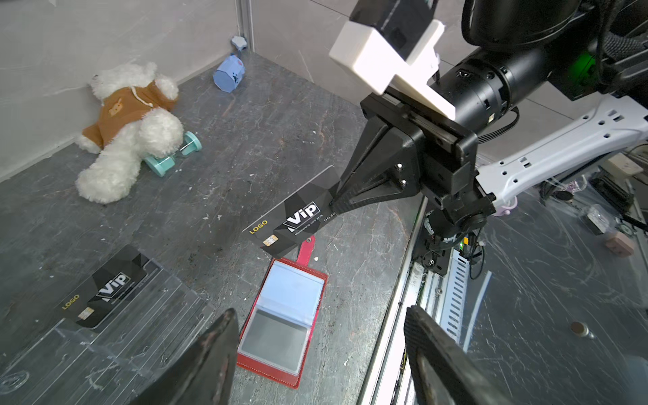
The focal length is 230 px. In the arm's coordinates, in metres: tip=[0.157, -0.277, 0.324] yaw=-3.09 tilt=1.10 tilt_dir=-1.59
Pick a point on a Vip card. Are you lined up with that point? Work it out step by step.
Vip card: at (298, 217)
Spot straight below the gripper: (293, 356)
Error right in the image ≈ -0.011 m, after correcting for the viewing angle (in raw pixels, the point is right of the landing spot)
Error up in the image ≈ 0.081 m
Image right, in the arm's axes = (cos(yaw), sin(yaw)) = (cos(-3.09), sin(-3.09)) = (-0.999, -0.052)
Image up, in the arm's axes = (-sin(yaw), cos(yaw)) = (0.052, -0.999)
Move = error right · image right + error up · image up = -0.011 · (-0.999, -0.052) + 0.081 · (0.052, -0.999) = (0.015, -0.080) m
New position = tip + move = (0.157, -0.277) + (0.015, -0.080) = (0.172, -0.357) m
Length of the move = √(0.015² + (-0.080)²) = 0.081 m
Lined up (within 0.02 m)? 0.081 ≥ 0.02, so no
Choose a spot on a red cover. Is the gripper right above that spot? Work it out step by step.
Red cover: at (291, 380)
Spot straight below the gripper: (293, 356)
Error right in the image ≈ 0.000 m
Error up in the image ≈ -0.026 m
Image right, in the arm's axes = (cos(yaw), sin(yaw)) = (cos(-3.09), sin(-3.09)) = (-0.999, -0.052)
Image up, in the arm's axes = (-sin(yaw), cos(yaw)) = (0.052, -0.999)
Move = error right · image right + error up · image up = 0.000 · (-0.999, -0.052) + (-0.026) · (0.052, -0.999) = (-0.001, 0.026) m
New position = tip + move = (0.157, -0.277) + (-0.001, 0.026) = (0.156, -0.251) m
Length of the move = √((-0.001)² + 0.026²) = 0.026 m
Lined up (within 0.02 m)? 0.026 ≥ 0.02, so no
